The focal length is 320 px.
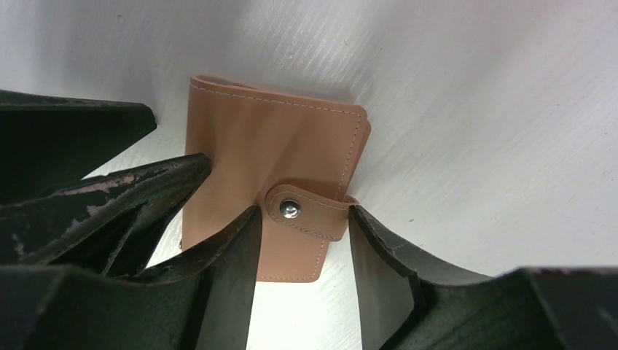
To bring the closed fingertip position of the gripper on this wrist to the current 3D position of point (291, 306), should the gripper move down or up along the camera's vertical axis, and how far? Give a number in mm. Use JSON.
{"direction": "down", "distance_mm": 69}

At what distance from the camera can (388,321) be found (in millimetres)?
76

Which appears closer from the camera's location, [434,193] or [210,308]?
[210,308]

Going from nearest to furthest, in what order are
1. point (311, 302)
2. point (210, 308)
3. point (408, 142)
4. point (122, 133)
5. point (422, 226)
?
point (210, 308) → point (122, 133) → point (408, 142) → point (422, 226) → point (311, 302)

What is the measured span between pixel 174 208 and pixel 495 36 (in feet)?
0.48

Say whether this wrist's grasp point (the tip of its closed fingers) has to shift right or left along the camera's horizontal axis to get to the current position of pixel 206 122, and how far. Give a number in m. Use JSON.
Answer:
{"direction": "left", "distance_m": 0.039}

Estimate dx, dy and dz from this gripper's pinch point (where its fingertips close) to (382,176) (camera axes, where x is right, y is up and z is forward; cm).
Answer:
(4.0, 1.6, 0.9)

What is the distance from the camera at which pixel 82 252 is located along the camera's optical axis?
3.30 inches

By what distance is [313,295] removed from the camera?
0.20m

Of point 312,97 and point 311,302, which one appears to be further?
point 311,302

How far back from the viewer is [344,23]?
123 millimetres

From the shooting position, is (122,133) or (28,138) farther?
(122,133)

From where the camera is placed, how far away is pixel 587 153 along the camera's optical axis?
15.5cm

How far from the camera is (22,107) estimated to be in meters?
0.09

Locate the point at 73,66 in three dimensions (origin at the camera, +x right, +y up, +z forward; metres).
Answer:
(-0.096, 0.045, 0.128)

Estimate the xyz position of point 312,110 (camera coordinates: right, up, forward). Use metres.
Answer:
(0.002, 0.027, 0.128)

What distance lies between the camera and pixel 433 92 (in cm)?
13.8

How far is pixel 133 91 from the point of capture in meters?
0.13

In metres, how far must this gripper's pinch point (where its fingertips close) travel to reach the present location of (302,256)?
0.03

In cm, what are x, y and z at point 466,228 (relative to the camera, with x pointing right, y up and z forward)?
(9.0, -3.0, 17.7)

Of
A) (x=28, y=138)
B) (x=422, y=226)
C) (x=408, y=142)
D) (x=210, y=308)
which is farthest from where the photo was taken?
(x=422, y=226)

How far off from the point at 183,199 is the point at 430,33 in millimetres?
118

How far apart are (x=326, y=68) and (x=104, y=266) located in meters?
0.11

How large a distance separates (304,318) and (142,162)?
0.471ft

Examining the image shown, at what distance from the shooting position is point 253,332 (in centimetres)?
22.0

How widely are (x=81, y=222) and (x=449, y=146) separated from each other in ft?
0.48

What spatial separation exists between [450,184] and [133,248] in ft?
0.48
